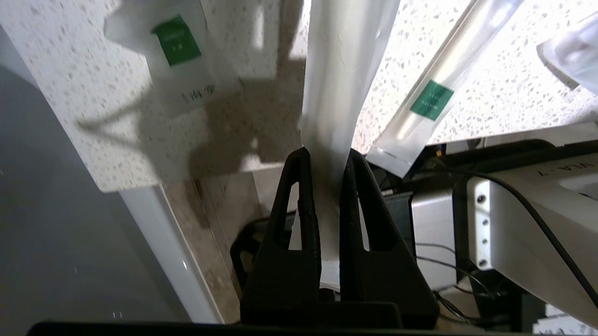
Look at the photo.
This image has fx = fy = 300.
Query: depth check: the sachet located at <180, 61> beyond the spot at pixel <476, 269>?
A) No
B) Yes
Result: A
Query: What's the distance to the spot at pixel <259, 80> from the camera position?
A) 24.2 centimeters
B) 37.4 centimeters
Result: A
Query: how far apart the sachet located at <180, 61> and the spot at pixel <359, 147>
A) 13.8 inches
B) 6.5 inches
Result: B
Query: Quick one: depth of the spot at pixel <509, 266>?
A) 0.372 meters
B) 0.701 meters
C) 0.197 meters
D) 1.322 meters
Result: A
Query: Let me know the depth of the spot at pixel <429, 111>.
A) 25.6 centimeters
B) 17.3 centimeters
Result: A
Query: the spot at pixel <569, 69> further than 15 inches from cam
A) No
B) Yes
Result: A
